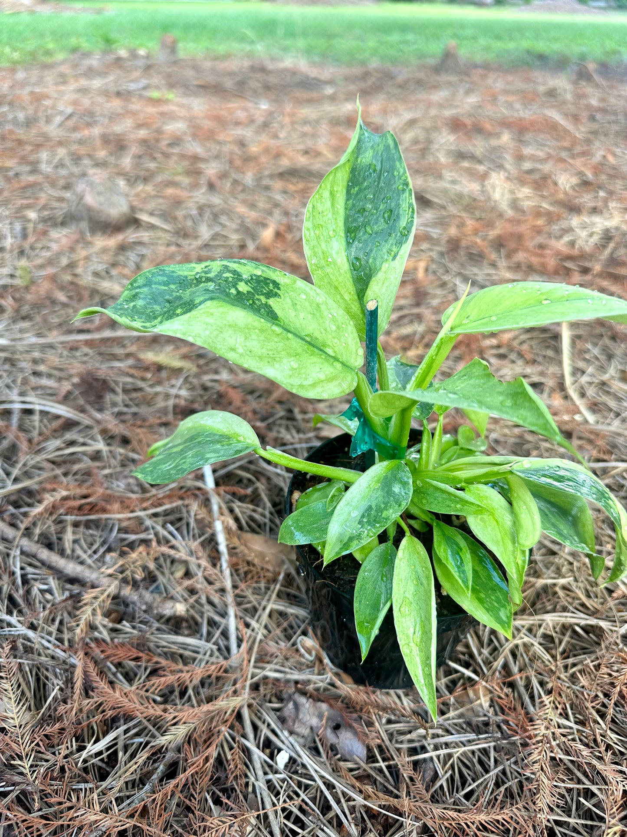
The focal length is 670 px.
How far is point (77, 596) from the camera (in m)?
0.429
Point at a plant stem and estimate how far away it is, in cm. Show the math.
Position in the image: (307, 465)
Edge pixels: (255, 451), (358, 479)
Apparent span = sqrt((358 - 255)^2 + (479 - 451)^2) = 107 px
Real span ≈ 5.9 cm
Distance = focal length * real span / apparent span = 670 * 5.9 / 107 = 36.9 cm
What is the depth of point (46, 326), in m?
0.646
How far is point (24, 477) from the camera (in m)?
0.502
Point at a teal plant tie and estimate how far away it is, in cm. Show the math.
Position in the image: (369, 436)
Edge pixels: (344, 410), (392, 458)
Apparent span = sqrt((392 - 344)^2 + (458 - 410)^2) = 68 px
Real span ≈ 3.7 cm
Distance = focal length * real span / apparent span = 670 * 3.7 / 68 = 36.5 cm
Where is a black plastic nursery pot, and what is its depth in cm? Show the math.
Position in the image: (343, 591)
Edge pixels: (307, 458), (400, 686)
Apparent span = sqrt((400 - 307)^2 + (686 - 458)^2) = 246 px
Real span ≈ 14.6 cm
Distance = focal length * real span / apparent span = 670 * 14.6 / 246 = 39.8 cm
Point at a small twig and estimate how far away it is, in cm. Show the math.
Position in the image: (222, 557)
Edge pixels: (209, 465), (236, 654)
Apparent span = sqrt((236 - 209)^2 + (654 - 465)^2) = 191 px
Real span ≈ 13.2 cm
Distance = focal length * real span / apparent span = 670 * 13.2 / 191 = 46.3 cm
